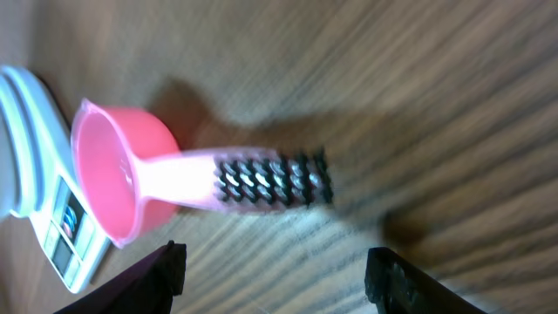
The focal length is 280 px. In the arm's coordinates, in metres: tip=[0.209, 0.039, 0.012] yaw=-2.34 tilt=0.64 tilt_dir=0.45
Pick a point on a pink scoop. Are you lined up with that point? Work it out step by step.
Pink scoop: at (140, 178)
Where the gripper would land if lowered vertically: (314, 229)
Gap right in the picture ~ -0.069 m
Gap up in the picture ~ 0.018 m
Picture right, in the arm's axes = (cos(yaw), sin(yaw)) = (cos(-2.34), sin(-2.34)) = (-0.696, -0.718)
Picture up, in the arm's axes = (-sin(yaw), cos(yaw)) = (0.718, -0.696)
Move = gap right * picture right + gap up * picture up = -0.069 * (-0.696, -0.718) + 0.018 * (0.718, -0.696) = (0.061, 0.037) m
New position = tip + move = (0.209, 0.039) + (0.061, 0.037) = (0.270, 0.076) m
Length of the move = sqrt(0.061**2 + 0.037**2) = 0.071 m
Lined up (within 0.02 m)? 0.071 >= 0.02, so no
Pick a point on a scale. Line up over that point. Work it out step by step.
Scale: at (41, 196)
Where the gripper would land if lowered vertically: (314, 229)
Gap right in the picture ~ -0.265 m
Gap up in the picture ~ -0.038 m (measured parallel to the ground, though from here the point appears above the landing spot)
Picture right, in the arm's axes = (cos(yaw), sin(yaw)) = (cos(-2.34), sin(-2.34)) = (-0.696, -0.718)
Picture up, in the arm's axes = (-sin(yaw), cos(yaw)) = (0.718, -0.696)
Move = gap right * picture right + gap up * picture up = -0.265 * (-0.696, -0.718) + (-0.038) * (0.718, -0.696) = (0.157, 0.217) m
New position = tip + move = (0.209, 0.039) + (0.157, 0.217) = (0.366, 0.256) m
Length of the move = sqrt(0.157**2 + 0.217**2) = 0.268 m
Lined up to begin with (within 0.02 m)? 0.268 >= 0.02, so no
